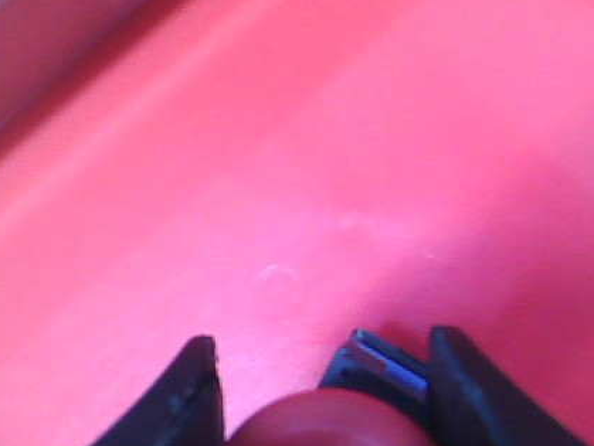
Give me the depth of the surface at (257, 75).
approximately 213 mm
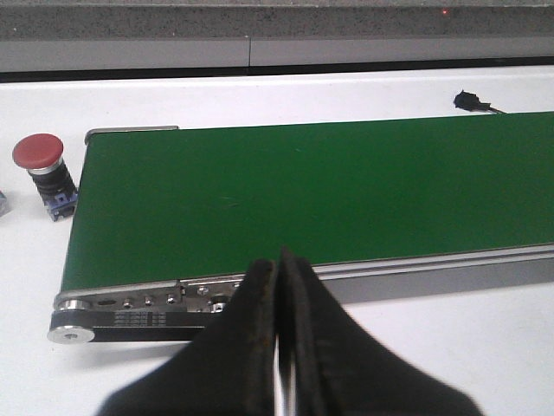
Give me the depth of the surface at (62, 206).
approximately 387 mm
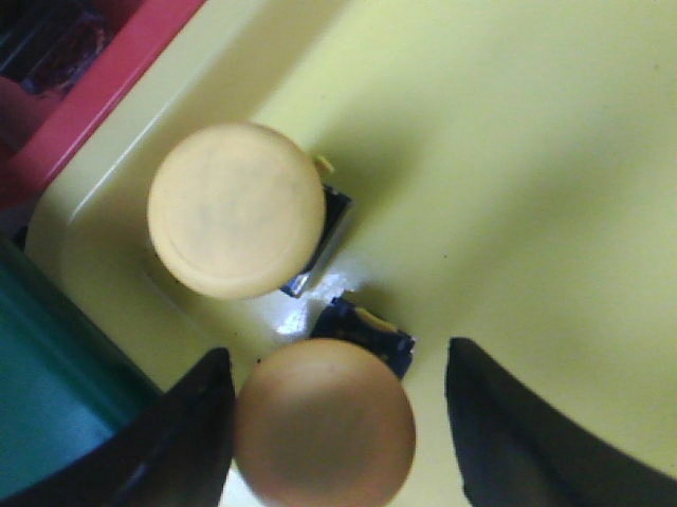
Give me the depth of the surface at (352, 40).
approximately 187 mm
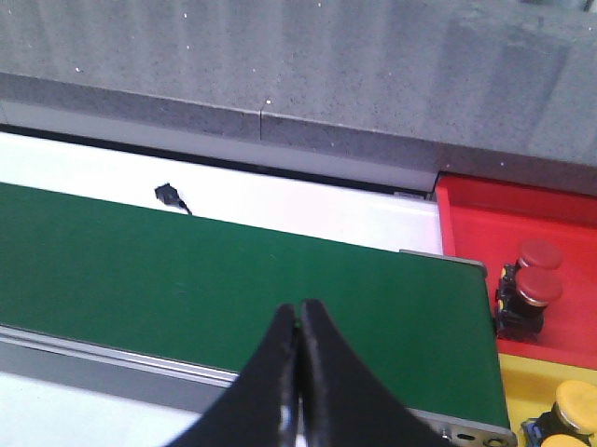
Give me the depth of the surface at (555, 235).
approximately 560 mm
